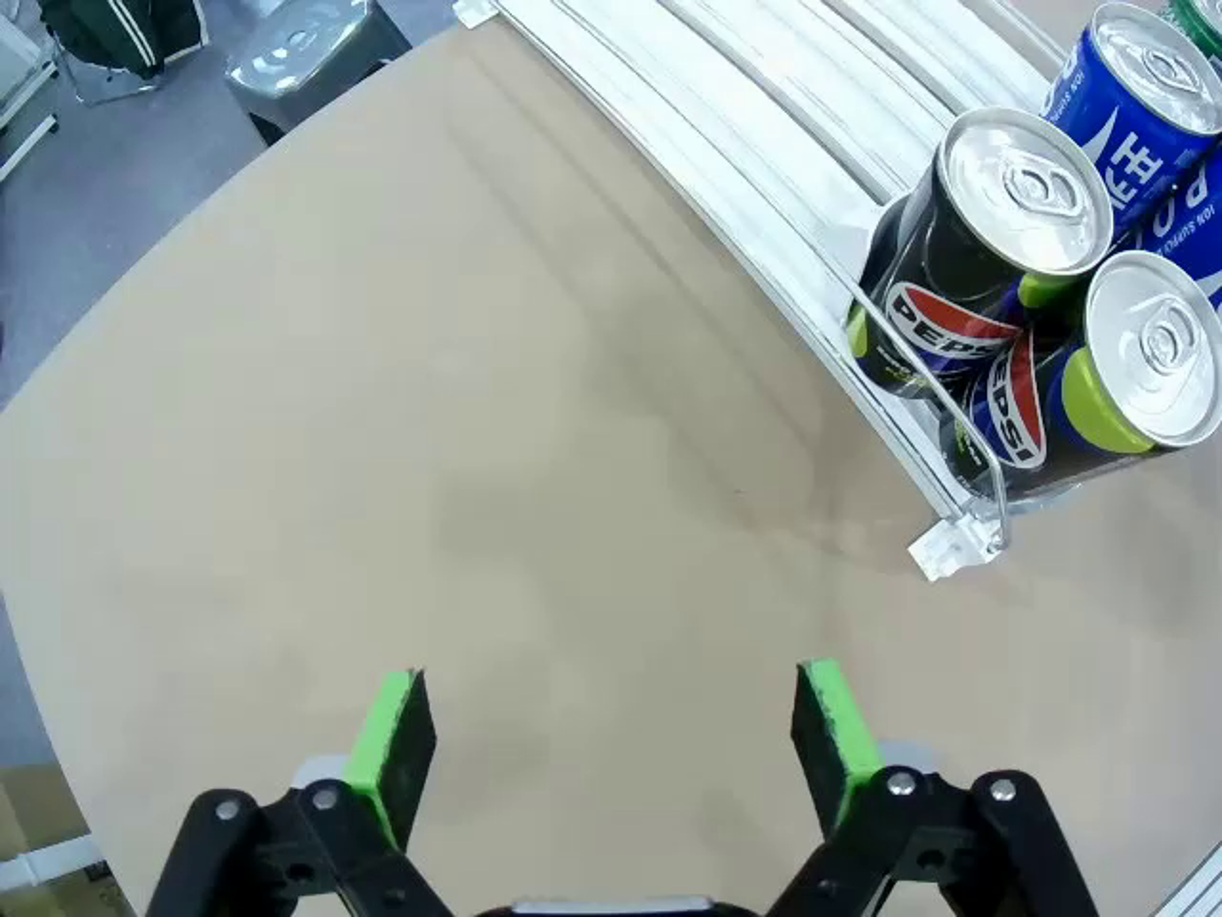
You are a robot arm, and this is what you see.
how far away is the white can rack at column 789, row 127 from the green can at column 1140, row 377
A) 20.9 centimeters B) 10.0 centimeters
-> A
